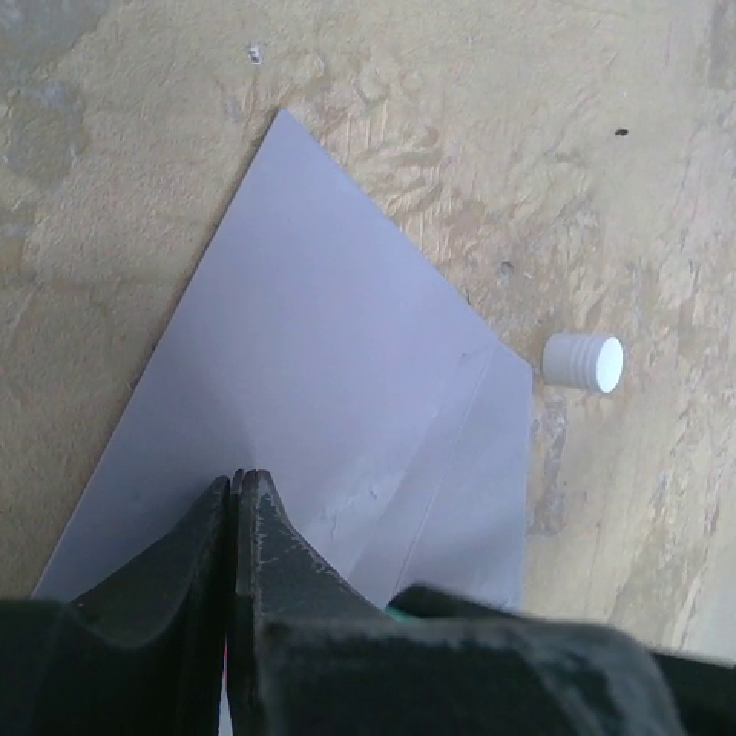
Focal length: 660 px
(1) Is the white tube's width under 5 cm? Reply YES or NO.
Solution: YES
